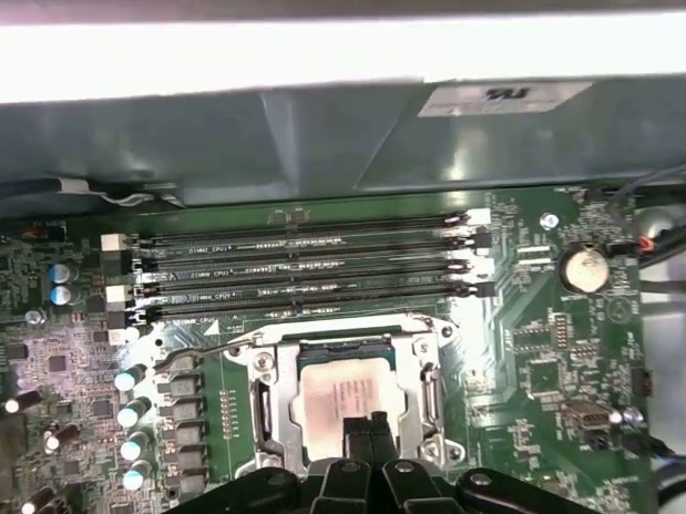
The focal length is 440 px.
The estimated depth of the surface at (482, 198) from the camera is 20 centimetres.
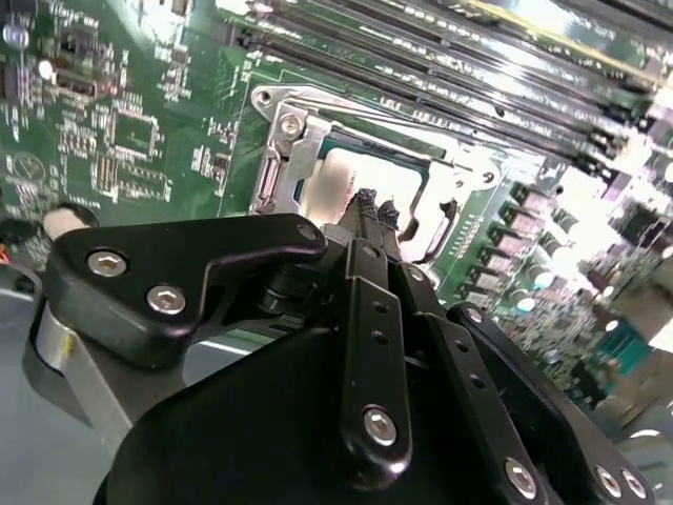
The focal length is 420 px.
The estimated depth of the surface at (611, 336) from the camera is 21 centimetres.
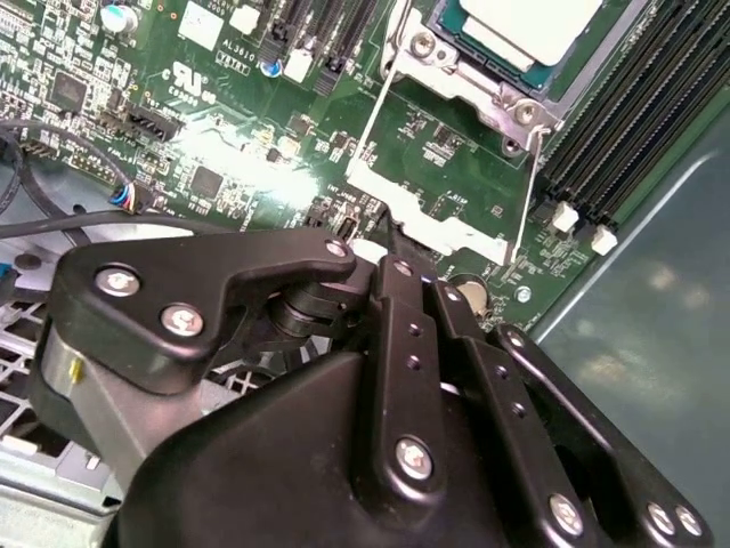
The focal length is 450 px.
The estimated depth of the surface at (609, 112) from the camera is 17 centimetres.
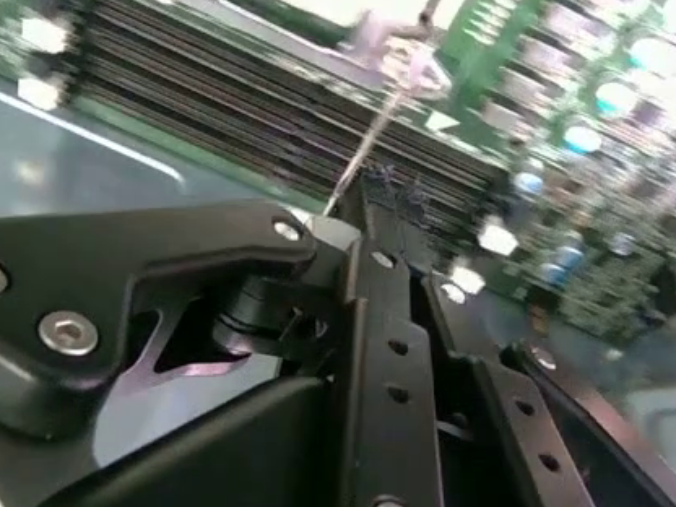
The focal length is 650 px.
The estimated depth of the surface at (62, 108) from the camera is 21 centimetres.
